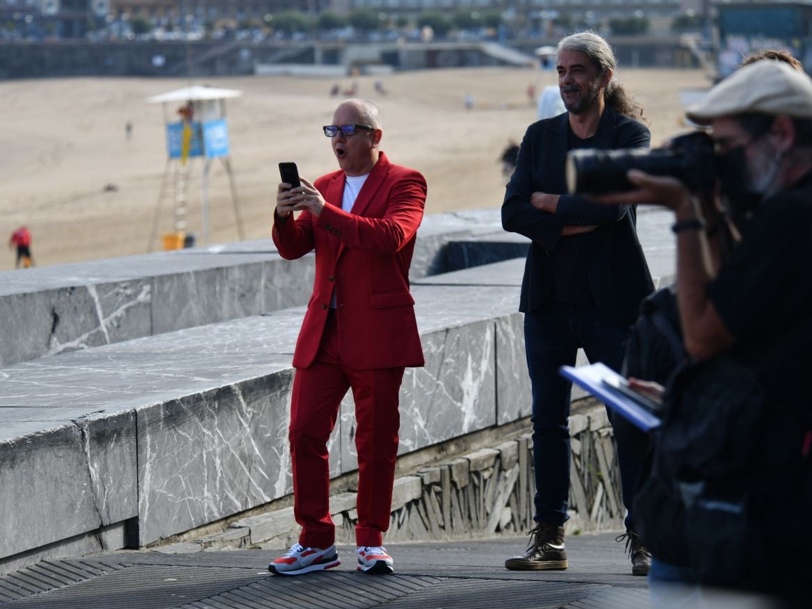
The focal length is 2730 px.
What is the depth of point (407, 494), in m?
12.62
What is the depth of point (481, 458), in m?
13.62
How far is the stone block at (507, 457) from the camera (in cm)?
1405.5
